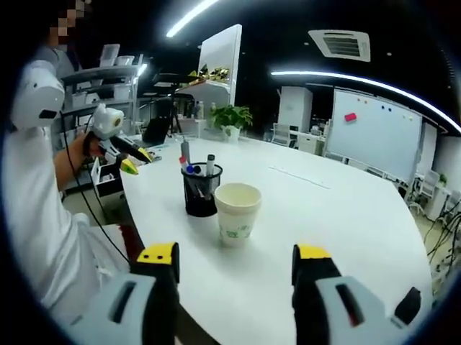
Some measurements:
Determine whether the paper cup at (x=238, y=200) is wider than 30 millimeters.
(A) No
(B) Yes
(B)
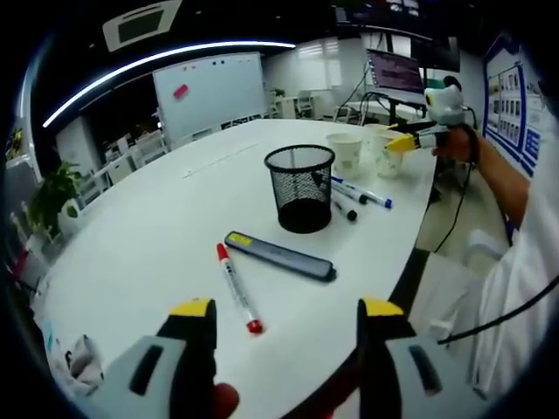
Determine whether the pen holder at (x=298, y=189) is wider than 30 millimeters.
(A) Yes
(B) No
(A)
